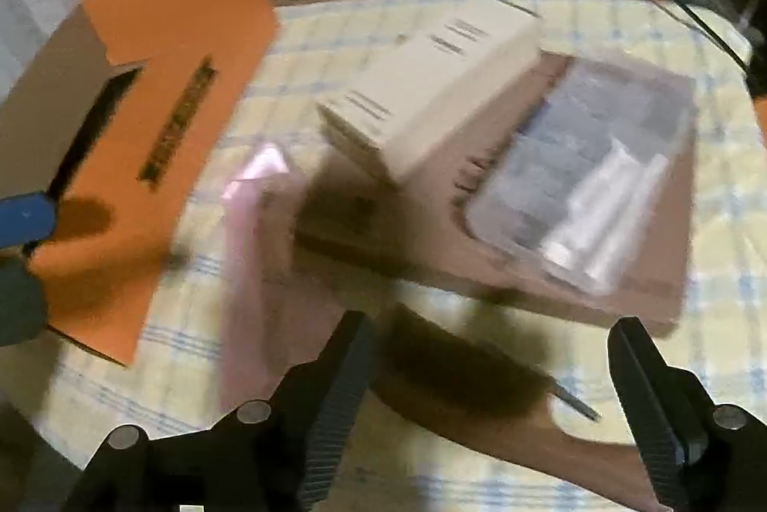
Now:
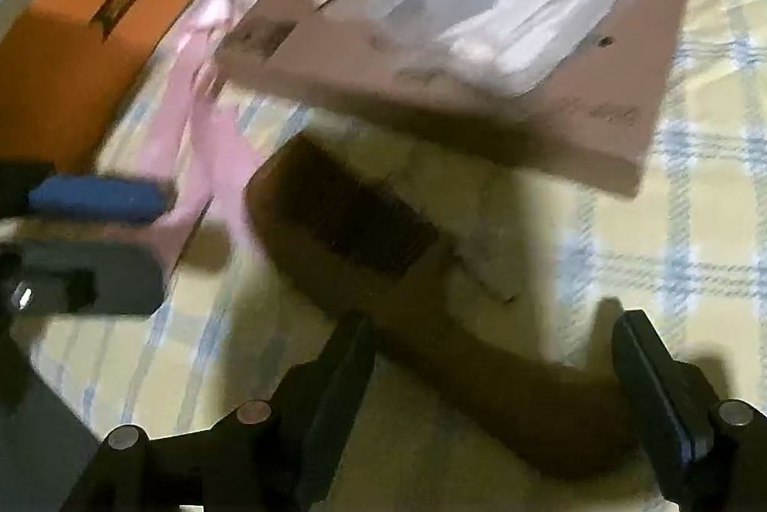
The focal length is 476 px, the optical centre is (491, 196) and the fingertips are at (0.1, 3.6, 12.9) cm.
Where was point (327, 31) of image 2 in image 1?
[412, 214]
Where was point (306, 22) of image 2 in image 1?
[387, 201]
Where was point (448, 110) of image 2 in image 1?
[537, 294]
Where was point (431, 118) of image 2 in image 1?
[521, 296]
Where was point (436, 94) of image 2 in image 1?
[527, 282]
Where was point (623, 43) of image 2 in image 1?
[658, 229]
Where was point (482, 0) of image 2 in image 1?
[555, 206]
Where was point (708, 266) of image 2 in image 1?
[717, 377]
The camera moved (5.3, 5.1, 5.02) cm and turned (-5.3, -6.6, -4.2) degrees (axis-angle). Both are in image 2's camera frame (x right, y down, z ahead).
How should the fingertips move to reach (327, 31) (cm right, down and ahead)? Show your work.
Match in image 1: (412, 214)
Lens distortion: too large to triangulate
Depth by eye ≈ 17.2 cm
Right of the camera ≈ -6.5 cm
Down from the camera ≈ -6.5 cm
Offset = (right, down, depth) - fingertips = (-6.5, -6.5, 17.2) - (0.1, 3.6, 12.9) = (-6.6, -10.1, 4.3) cm
Would the fingertips close on that exact spot? no
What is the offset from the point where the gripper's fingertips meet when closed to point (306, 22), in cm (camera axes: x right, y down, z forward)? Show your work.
Match in image 1: (387, 201)
Lens distortion: too large to triangulate
Depth by eye ≈ 17.8 cm
Right of the camera ≈ -7.7 cm
Down from the camera ≈ -7.2 cm
Offset = (right, down, depth) - fingertips = (-7.7, -7.2, 17.8) - (0.1, 3.6, 12.9) = (-7.8, -10.8, 4.9) cm
Would the fingertips close on that exact spot? no
